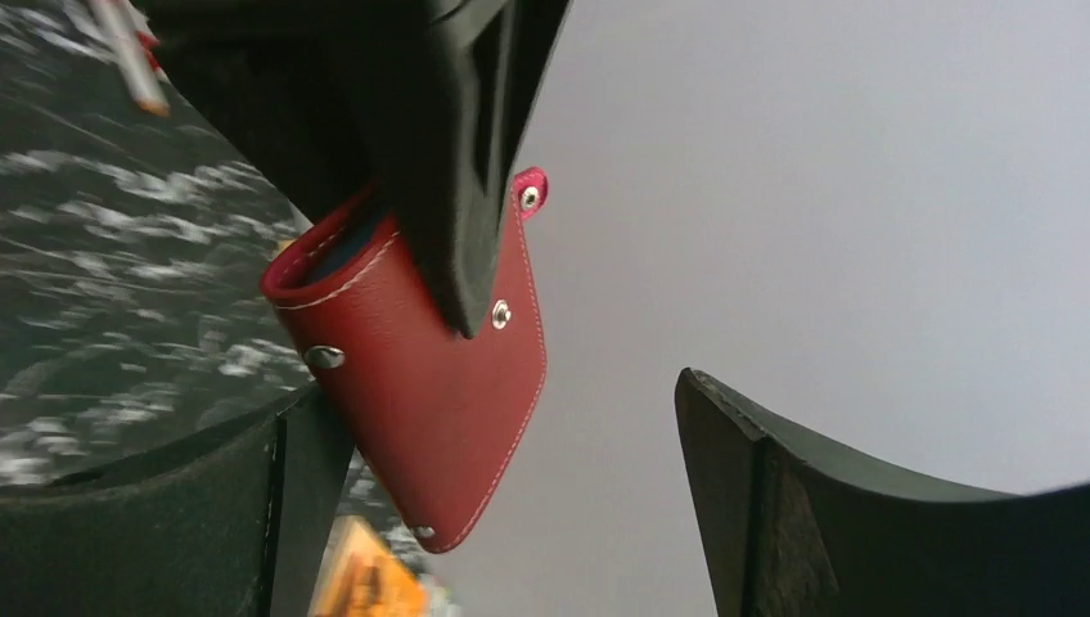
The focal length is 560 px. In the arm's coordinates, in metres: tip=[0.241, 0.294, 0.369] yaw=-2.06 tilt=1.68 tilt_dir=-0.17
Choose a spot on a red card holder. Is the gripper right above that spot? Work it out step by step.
Red card holder: pixel (433, 392)
Where the gripper would land: (475, 392)
Offset right in the picture ≈ -0.013 m
Offset up in the picture ≈ -0.012 m
Picture right, in the arm's axes = (cos(yaw), sin(yaw)) = (cos(-2.06), sin(-2.06)) = (-0.470, -0.883)
Picture up, in the arm's axes = (-sin(yaw), cos(yaw)) = (0.883, -0.470)
Move = offset right · picture right + offset up · picture up = -0.013 · (-0.470, -0.883) + (-0.012) · (0.883, -0.470) = (-0.004, 0.017) m
Goal = tip + move = (0.241, 0.294) + (-0.004, 0.017) = (0.237, 0.311) m
Length of the move = √((-0.004)² + 0.017²) = 0.017 m
Lined up (within 0.02 m)? 0.017 < 0.02, so yes
